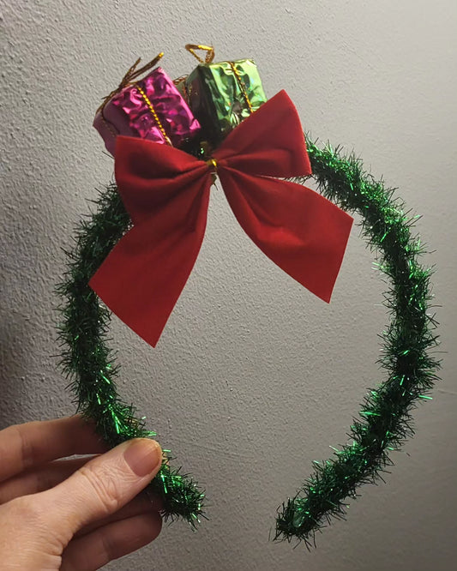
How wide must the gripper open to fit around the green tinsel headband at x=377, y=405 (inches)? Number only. 6.7
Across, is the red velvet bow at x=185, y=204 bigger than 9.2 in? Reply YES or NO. NO.
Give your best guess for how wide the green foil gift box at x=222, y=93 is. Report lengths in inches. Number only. 1.4
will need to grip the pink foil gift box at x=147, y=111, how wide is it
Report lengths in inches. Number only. 1.5
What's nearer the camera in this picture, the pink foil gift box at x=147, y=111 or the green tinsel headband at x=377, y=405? pink foil gift box
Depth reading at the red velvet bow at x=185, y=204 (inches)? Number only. 13.9
